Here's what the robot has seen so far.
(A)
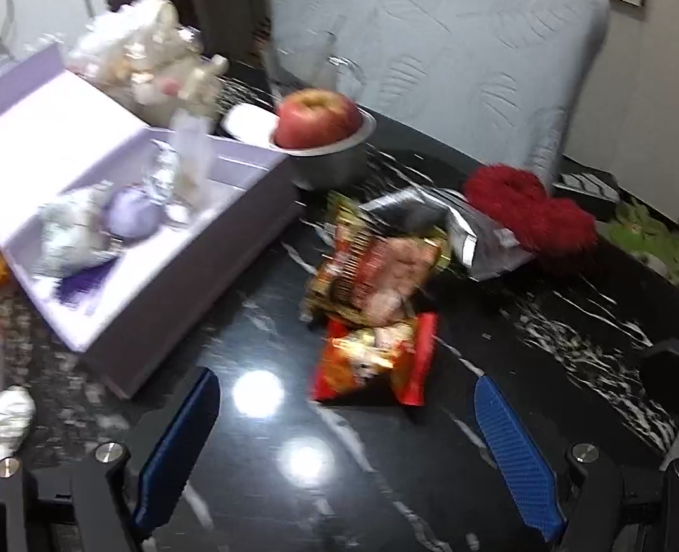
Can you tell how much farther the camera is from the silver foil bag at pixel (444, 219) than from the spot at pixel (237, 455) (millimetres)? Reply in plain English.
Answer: The range offset of the silver foil bag at pixel (444, 219) beyond the spot at pixel (237, 455) is 40 mm.
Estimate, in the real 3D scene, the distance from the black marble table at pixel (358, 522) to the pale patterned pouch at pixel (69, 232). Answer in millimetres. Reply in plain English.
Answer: The black marble table at pixel (358, 522) and the pale patterned pouch at pixel (69, 232) sit about 333 mm from each other.
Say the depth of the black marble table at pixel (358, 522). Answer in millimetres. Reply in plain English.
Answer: The distance from the camera to the black marble table at pixel (358, 522) is 174 mm.
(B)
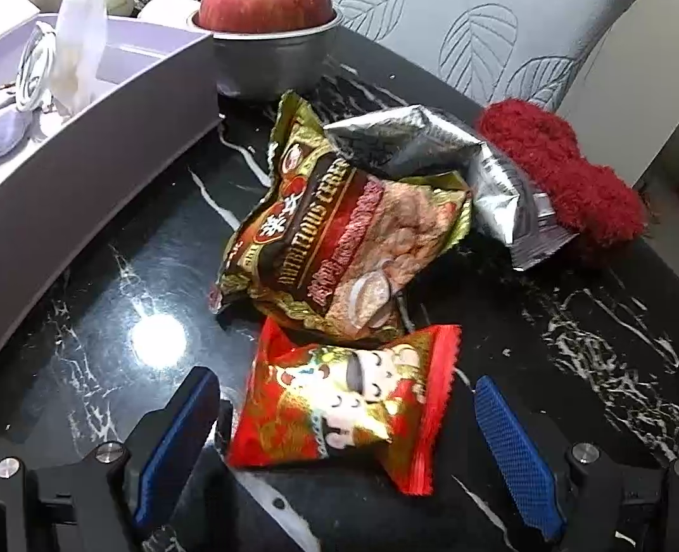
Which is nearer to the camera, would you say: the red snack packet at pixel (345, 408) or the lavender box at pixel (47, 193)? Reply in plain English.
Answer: Between the red snack packet at pixel (345, 408) and the lavender box at pixel (47, 193), the one closer to the camera is the red snack packet.
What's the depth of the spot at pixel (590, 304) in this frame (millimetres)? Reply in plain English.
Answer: From where the picture was taken, the spot at pixel (590, 304) is about 173 mm away.
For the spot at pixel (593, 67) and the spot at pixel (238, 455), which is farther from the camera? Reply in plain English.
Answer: Measured from the camera, the farther of the spot at pixel (593, 67) and the spot at pixel (238, 455) is the spot at pixel (593, 67).
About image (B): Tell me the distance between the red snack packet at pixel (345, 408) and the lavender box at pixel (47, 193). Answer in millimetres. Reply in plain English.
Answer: As the crow flies, the red snack packet at pixel (345, 408) to the lavender box at pixel (47, 193) is 139 mm.
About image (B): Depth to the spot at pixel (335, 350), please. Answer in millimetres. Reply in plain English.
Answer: Looking through the camera, the spot at pixel (335, 350) is about 114 mm away.
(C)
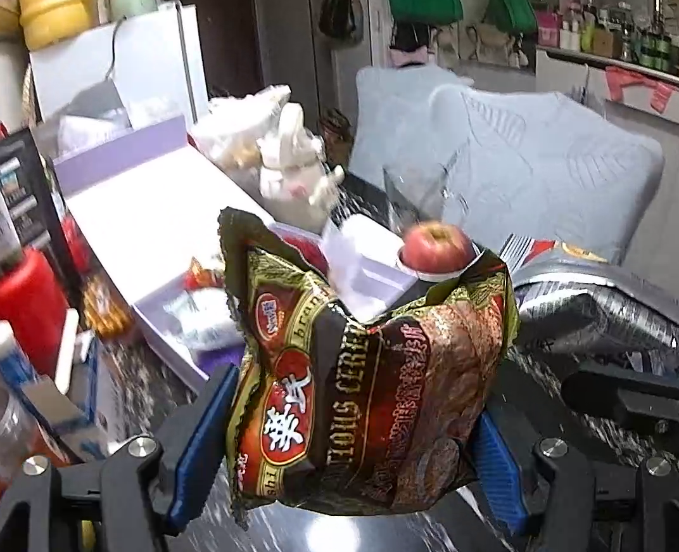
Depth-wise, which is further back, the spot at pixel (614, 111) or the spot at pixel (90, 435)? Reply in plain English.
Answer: When the spot at pixel (614, 111) and the spot at pixel (90, 435) are compared by camera distance, the farther is the spot at pixel (614, 111).
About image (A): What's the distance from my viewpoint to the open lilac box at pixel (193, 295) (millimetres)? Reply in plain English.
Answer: The z-distance from the camera to the open lilac box at pixel (193, 295) is 266 mm.
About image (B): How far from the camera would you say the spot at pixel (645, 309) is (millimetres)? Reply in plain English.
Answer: The picture puts the spot at pixel (645, 309) at a depth of 177 mm.
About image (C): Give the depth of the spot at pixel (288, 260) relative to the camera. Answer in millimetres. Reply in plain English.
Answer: Measured from the camera, the spot at pixel (288, 260) is 100 mm away.
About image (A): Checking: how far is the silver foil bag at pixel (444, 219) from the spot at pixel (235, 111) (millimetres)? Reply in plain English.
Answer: As the crow flies, the silver foil bag at pixel (444, 219) to the spot at pixel (235, 111) is 328 mm.
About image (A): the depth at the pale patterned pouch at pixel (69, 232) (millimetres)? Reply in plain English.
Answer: From the lens, the pale patterned pouch at pixel (69, 232) is about 297 mm away.
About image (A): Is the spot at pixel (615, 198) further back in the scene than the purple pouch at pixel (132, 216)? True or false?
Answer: true
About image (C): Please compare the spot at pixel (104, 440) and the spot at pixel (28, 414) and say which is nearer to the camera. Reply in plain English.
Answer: When the spot at pixel (104, 440) and the spot at pixel (28, 414) are compared by distance to the camera, the closer is the spot at pixel (28, 414).
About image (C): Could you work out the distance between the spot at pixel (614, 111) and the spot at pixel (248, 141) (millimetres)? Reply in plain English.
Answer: The direct distance between the spot at pixel (614, 111) and the spot at pixel (248, 141) works out to 1450 mm.
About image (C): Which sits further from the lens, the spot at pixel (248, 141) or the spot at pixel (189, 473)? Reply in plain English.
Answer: Comparing the spot at pixel (189, 473) with the spot at pixel (248, 141), the object at greater depth is the spot at pixel (248, 141).
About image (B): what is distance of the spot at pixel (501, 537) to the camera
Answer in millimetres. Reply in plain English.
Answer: The distance between the lens and the spot at pixel (501, 537) is 110 mm.
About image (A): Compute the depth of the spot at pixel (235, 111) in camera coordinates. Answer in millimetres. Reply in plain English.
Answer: From where the picture was taken, the spot at pixel (235, 111) is about 445 mm away.
